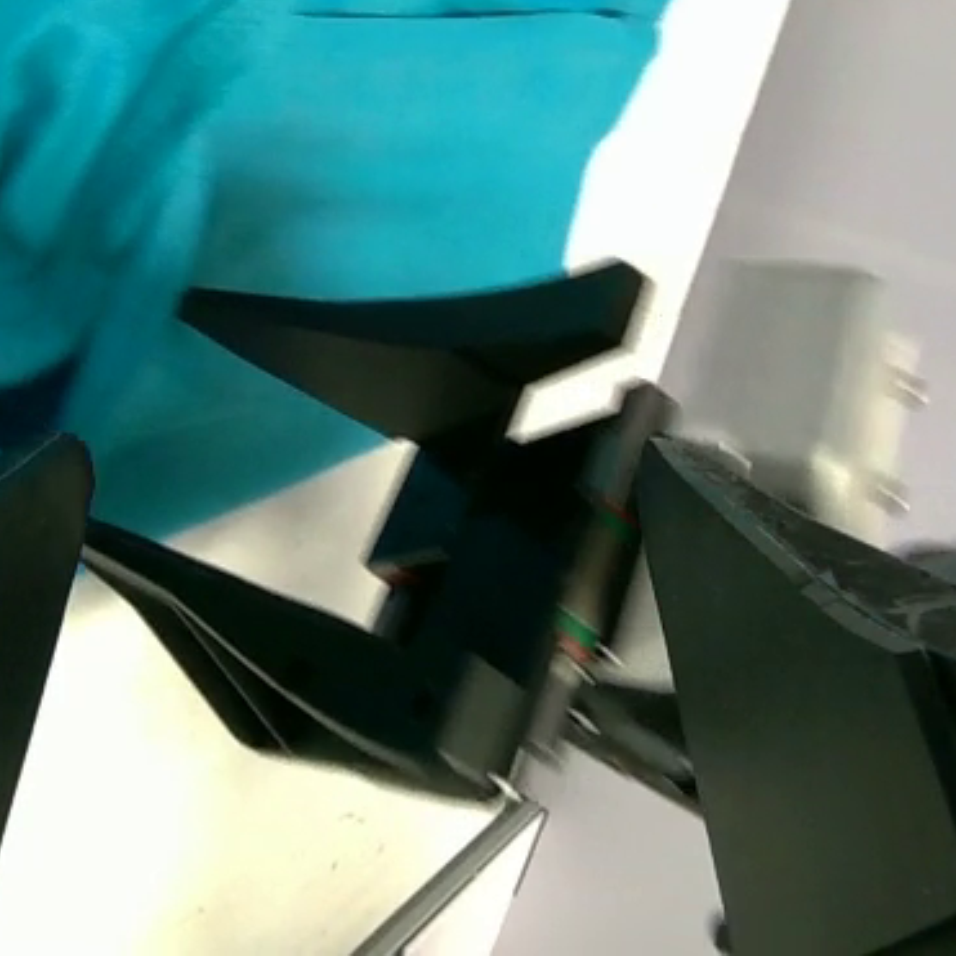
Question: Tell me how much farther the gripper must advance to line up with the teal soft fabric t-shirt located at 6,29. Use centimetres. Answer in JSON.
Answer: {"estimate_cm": 8.5}

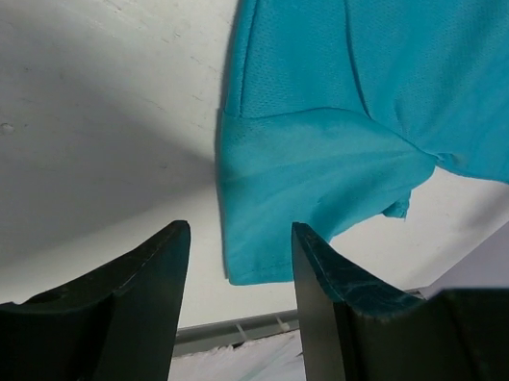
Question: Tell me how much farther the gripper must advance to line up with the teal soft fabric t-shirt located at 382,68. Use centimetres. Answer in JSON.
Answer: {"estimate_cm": 6.4}

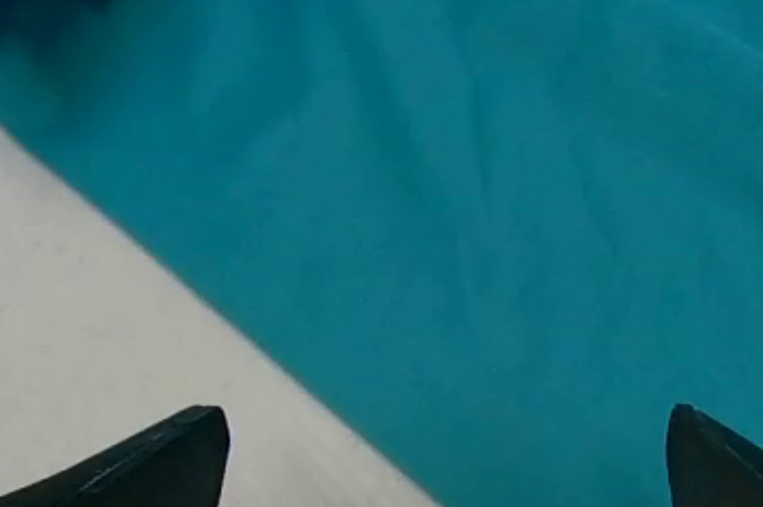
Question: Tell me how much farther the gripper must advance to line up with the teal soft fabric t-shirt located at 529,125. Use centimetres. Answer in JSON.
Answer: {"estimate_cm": 12.1}

